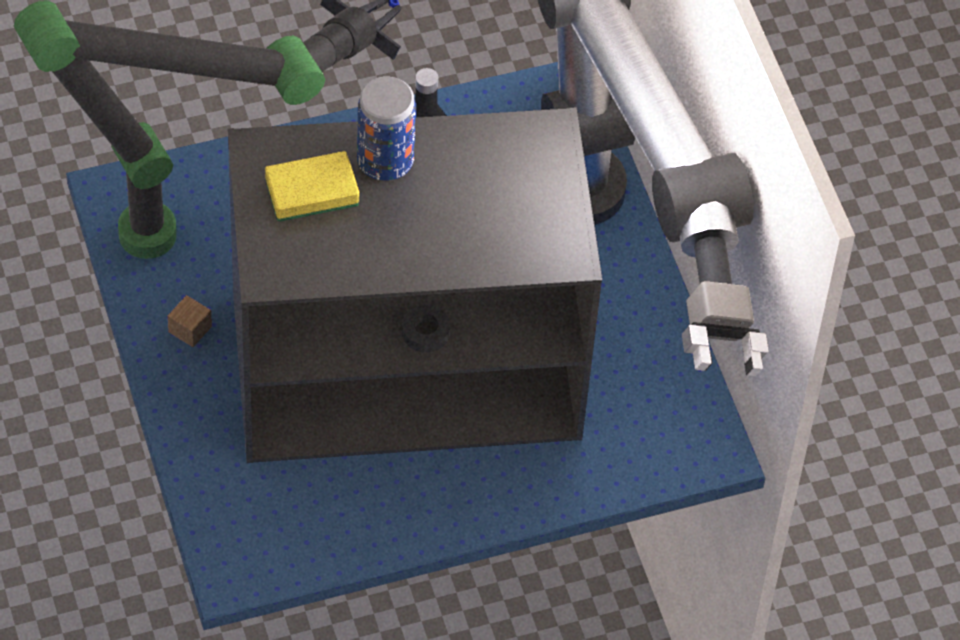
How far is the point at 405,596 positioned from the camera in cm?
553.9

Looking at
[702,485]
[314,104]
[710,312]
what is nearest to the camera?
[710,312]

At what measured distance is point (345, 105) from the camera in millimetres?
6074

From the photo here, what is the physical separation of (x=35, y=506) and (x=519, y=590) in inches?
31.16

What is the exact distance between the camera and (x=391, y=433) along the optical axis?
4.662 meters

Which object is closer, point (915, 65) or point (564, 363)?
point (564, 363)

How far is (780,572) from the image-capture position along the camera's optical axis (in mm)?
5591

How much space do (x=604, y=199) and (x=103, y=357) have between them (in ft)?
4.042

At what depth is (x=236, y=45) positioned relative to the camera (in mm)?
4450

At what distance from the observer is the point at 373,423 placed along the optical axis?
4669 millimetres

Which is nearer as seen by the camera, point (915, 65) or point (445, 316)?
point (445, 316)

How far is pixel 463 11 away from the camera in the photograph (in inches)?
244.10

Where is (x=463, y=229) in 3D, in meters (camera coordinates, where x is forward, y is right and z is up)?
(4.392, -0.021, 0.114)

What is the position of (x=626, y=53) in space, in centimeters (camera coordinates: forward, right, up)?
(453.9, 19.1, 34.8)

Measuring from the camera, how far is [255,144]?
4453 mm

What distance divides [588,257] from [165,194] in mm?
768

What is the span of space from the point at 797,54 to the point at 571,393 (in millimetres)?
1647
